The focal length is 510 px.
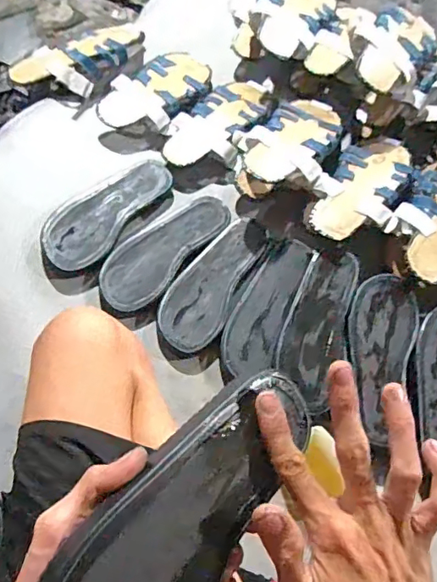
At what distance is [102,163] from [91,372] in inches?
16.04

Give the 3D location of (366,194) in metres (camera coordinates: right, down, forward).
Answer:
(0.210, -0.131, 0.771)

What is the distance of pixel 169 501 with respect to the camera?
10.94 inches

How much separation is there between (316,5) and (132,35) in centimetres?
30.7

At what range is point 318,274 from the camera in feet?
2.375

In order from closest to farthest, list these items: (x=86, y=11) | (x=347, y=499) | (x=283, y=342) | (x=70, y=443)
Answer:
(x=347, y=499) → (x=70, y=443) → (x=283, y=342) → (x=86, y=11)

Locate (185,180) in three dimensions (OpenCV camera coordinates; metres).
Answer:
(-0.052, -0.164, 0.826)

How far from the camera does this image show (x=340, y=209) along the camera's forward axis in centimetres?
75.4

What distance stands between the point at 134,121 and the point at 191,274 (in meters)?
0.279

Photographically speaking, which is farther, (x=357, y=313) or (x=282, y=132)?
(x=282, y=132)

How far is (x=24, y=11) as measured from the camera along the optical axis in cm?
100.3

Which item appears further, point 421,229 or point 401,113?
point 401,113

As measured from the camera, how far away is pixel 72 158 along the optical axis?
0.792 metres

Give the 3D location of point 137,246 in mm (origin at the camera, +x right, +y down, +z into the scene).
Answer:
(-116, -57, 739)

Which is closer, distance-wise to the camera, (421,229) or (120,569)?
(120,569)

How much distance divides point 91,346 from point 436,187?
572 millimetres

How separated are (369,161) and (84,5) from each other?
0.609 meters

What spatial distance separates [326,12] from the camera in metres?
0.935

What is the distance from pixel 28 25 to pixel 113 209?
0.460 m

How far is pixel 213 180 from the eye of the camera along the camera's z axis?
2.734 feet

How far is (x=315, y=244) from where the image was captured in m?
0.767

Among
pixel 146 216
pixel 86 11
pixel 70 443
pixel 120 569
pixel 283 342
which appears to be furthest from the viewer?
pixel 86 11

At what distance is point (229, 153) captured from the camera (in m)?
0.831
